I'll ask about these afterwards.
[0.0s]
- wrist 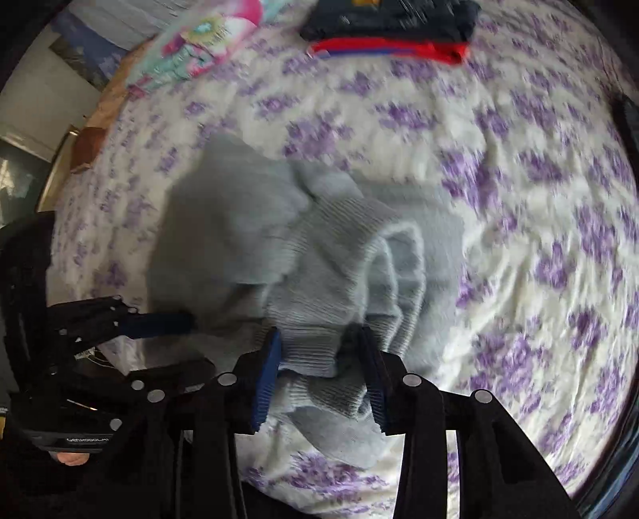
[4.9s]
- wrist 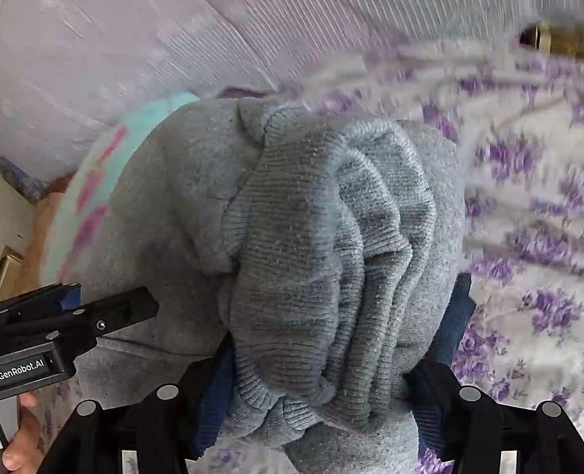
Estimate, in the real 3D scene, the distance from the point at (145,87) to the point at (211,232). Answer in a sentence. The point at (145,87) and the point at (211,232) sit about 462 millimetres from each other.
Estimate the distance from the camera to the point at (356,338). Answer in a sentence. The range from the camera to the point at (356,338) is 91 millimetres.
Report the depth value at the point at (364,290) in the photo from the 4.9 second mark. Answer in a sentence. Relative to the camera, the point at (364,290) in the photo from the 4.9 second mark sits at a depth of 93 millimetres.
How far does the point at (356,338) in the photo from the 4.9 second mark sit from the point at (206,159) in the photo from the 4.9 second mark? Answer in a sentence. Measured in 3D, the distance from the point at (206,159) in the photo from the 4.9 second mark to the point at (356,338) in the photo from the 4.9 second mark is 87 millimetres.
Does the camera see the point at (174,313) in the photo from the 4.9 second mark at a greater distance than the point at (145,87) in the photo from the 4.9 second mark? nope
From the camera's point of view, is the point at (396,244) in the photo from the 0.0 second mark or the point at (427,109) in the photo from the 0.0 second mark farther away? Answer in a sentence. Between the point at (427,109) in the photo from the 0.0 second mark and the point at (396,244) in the photo from the 0.0 second mark, the one lying at greater depth is the point at (427,109) in the photo from the 0.0 second mark.
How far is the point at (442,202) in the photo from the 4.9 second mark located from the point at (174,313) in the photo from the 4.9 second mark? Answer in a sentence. A string stretched from the point at (442,202) in the photo from the 4.9 second mark to the point at (174,313) in the photo from the 4.9 second mark would measure 125 millimetres.
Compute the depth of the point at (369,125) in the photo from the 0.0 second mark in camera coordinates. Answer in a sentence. Seen from the camera, the point at (369,125) in the photo from the 0.0 second mark lies at a depth of 202 millimetres.
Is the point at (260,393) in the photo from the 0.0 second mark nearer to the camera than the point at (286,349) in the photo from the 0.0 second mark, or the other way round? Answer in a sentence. Weighing the point at (286,349) in the photo from the 0.0 second mark against the point at (260,393) in the photo from the 0.0 second mark for camera distance, the nearer is the point at (260,393) in the photo from the 0.0 second mark.
